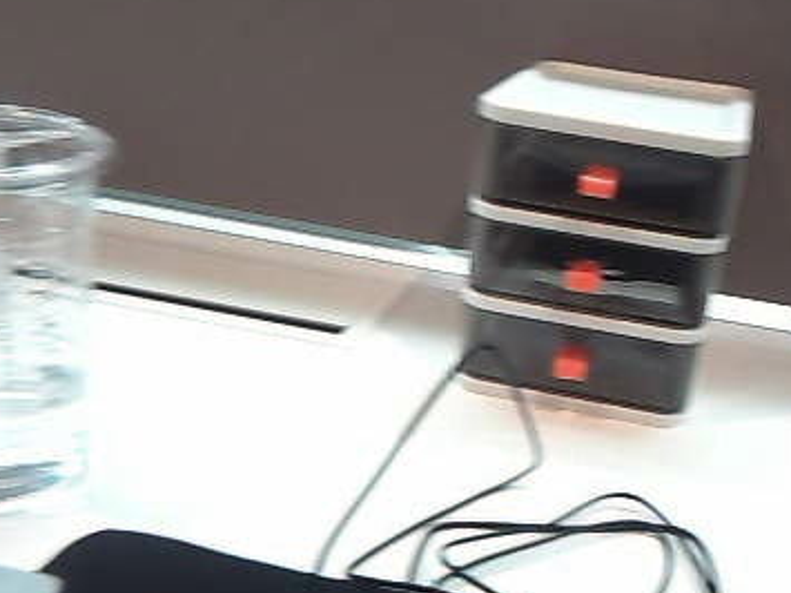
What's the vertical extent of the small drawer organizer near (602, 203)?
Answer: It's 15.5 cm tall.
